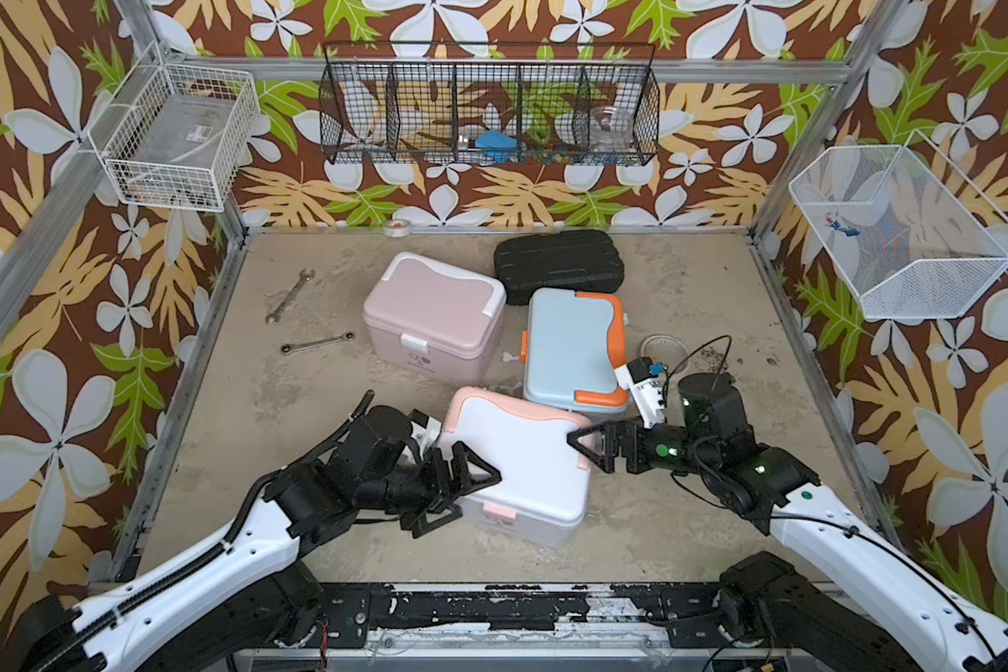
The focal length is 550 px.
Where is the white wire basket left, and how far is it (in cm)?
(177, 136), 87.2 cm
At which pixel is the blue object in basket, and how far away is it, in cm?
(498, 146), 96.0 cm
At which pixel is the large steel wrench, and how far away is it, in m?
(271, 318), 1.085 m
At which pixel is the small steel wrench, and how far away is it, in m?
(286, 350), 1.032 m
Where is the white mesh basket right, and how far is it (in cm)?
(910, 232), 83.5 cm
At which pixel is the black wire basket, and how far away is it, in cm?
(598, 103), 98.9 cm
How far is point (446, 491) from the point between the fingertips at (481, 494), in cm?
10.3
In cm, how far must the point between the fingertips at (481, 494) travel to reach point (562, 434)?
13.8
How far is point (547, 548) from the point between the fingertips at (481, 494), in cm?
16.9
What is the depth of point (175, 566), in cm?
48.2
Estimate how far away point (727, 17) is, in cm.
90.0
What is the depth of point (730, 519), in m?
0.847
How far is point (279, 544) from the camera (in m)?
0.528
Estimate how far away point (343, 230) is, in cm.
125.9
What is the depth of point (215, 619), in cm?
50.5
